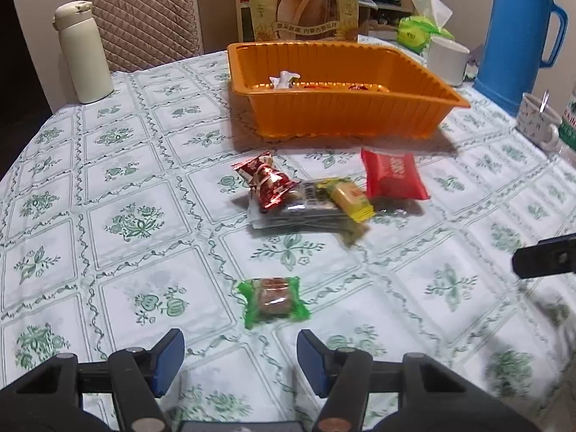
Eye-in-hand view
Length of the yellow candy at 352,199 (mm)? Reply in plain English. The length of the yellow candy at 352,199 is about 42 mm.
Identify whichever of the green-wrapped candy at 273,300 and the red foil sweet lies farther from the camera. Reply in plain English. When the green-wrapped candy at 273,300 and the red foil sweet are compared by camera distance, the farther is the red foil sweet.
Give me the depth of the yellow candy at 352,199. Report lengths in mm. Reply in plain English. The yellow candy at 352,199 appears at a camera distance of 222 mm.
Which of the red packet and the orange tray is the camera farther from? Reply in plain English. Looking at the red packet and the orange tray, the one further back is the orange tray.
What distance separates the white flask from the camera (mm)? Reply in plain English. From the viewpoint of this photo, the white flask is 387 mm away.
